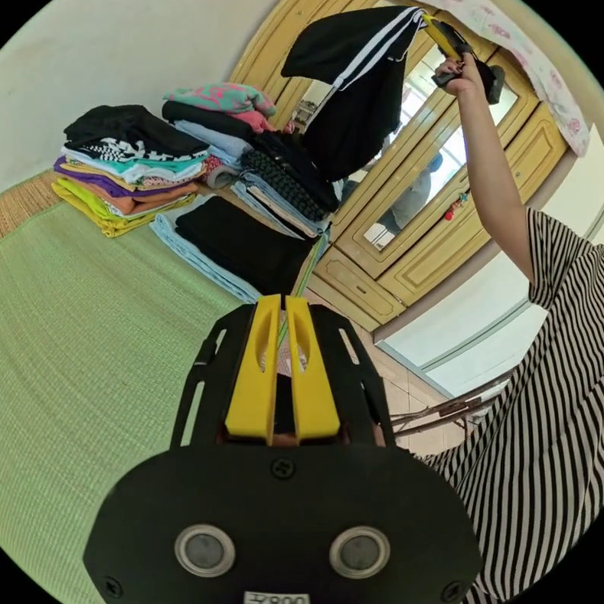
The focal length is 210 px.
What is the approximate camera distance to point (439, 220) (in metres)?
1.18

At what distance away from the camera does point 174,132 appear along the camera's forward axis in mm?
421

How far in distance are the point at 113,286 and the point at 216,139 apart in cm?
72.9

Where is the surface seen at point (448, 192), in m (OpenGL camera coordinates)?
(0.907, 0.661, -1.047)

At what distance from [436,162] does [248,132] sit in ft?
3.54

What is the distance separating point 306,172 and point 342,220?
2.137 ft

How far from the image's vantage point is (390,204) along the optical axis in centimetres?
122.0

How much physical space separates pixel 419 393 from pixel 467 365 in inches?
23.26

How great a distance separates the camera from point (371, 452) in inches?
1.99

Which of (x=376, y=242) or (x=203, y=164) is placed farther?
(x=376, y=242)

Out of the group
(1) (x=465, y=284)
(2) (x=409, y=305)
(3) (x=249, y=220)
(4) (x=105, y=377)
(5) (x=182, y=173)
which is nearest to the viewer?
(4) (x=105, y=377)

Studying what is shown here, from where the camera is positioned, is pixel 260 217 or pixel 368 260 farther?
pixel 368 260

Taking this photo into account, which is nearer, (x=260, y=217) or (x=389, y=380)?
(x=260, y=217)

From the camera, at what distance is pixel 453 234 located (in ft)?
3.97

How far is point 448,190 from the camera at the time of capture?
1.04 m

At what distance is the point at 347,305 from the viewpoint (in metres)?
1.87

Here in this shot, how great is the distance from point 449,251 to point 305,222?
1119 mm

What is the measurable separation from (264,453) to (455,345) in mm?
2295

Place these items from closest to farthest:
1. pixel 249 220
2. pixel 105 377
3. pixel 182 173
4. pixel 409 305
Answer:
pixel 105 377, pixel 182 173, pixel 249 220, pixel 409 305

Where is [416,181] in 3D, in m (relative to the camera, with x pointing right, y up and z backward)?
(0.718, 0.737, -1.107)

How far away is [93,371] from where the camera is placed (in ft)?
0.83

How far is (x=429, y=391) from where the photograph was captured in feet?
7.00

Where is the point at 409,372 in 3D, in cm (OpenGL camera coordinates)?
(116.4, -74.3, -209.5)
